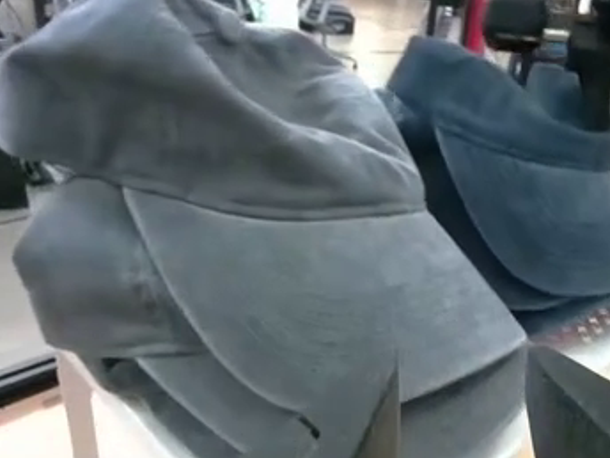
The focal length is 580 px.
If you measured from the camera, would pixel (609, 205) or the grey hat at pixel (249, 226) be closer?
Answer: the grey hat at pixel (249, 226)
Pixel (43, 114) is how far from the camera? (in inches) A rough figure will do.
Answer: approximately 9 inches
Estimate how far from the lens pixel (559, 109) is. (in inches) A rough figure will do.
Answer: approximately 14 inches
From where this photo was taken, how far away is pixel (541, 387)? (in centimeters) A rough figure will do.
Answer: approximately 9 centimeters
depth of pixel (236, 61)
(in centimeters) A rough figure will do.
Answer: approximately 29 centimeters
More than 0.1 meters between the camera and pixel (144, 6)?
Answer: yes
